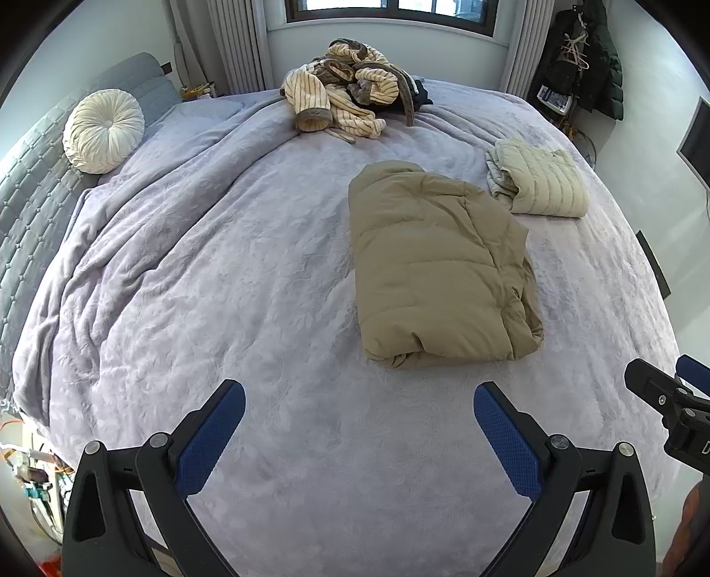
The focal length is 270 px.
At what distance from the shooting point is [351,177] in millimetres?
606

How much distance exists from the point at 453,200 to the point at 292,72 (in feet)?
2.830

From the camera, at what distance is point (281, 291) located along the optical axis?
464 millimetres

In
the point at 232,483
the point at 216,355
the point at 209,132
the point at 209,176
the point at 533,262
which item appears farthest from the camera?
the point at 209,132

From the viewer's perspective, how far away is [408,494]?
11.62 inches

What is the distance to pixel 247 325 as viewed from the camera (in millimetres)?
435

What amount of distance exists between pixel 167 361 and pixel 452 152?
2.788ft

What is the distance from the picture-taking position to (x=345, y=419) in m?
0.355

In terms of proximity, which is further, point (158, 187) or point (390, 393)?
point (158, 187)

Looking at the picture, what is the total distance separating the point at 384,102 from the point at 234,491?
100.0 cm

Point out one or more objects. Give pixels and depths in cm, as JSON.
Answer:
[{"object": "lavender blanket", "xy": [222, 275], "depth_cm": 48.8}, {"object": "folded tan jacket", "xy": [439, 271], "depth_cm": 32.9}]

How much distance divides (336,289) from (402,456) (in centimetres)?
28.2

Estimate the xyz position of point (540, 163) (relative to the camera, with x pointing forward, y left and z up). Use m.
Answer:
(0.496, -0.447, 0.340)

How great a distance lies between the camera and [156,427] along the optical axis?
13.15 inches

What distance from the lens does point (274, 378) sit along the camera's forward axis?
0.387 meters

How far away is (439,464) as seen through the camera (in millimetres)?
316

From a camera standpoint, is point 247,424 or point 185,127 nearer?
point 247,424

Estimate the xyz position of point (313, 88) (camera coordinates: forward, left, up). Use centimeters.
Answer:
(67.6, 14.1, 68.9)
